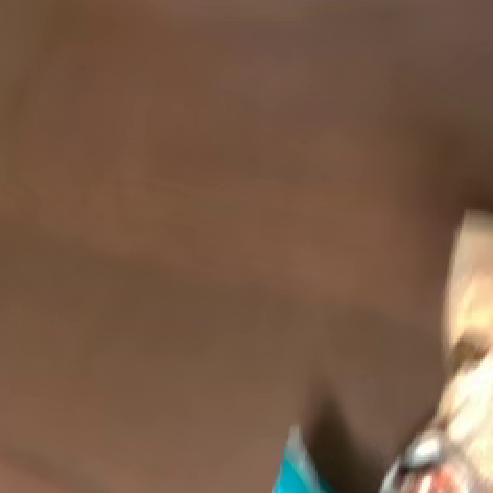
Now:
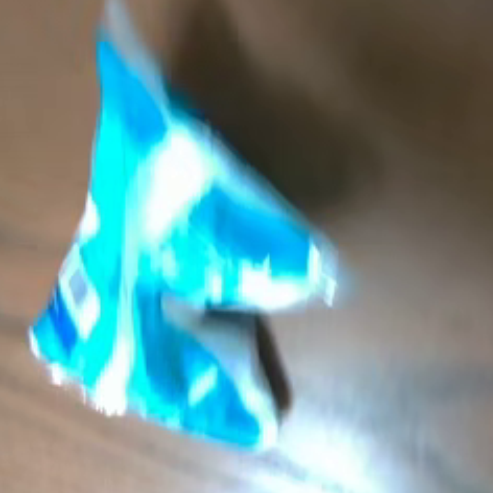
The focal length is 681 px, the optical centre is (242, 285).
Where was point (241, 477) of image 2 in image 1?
out of view
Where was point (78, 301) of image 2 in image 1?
out of view
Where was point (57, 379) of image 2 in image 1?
out of view
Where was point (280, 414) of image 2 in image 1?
out of view
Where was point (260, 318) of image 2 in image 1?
out of view
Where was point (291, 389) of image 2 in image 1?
out of view
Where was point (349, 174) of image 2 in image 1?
out of view
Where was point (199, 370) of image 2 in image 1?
out of view
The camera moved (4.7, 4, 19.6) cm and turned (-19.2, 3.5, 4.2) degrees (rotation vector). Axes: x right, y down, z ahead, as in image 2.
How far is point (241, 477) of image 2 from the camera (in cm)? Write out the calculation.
Match in image 1: out of view, so can't triangulate
Estimated depth ≈ 28.6 cm
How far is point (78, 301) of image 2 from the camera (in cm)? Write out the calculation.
Match in image 1: out of view, so can't triangulate
Estimated depth ≈ 25.7 cm
